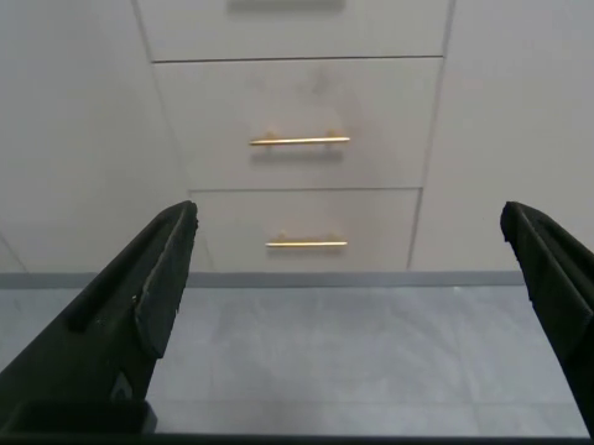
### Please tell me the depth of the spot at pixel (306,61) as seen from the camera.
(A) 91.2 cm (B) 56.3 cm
(B)

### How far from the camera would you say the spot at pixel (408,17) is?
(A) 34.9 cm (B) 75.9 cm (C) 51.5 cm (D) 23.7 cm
(C)

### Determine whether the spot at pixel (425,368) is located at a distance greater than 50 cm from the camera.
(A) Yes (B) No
(A)

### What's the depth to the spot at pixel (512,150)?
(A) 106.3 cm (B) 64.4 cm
(B)

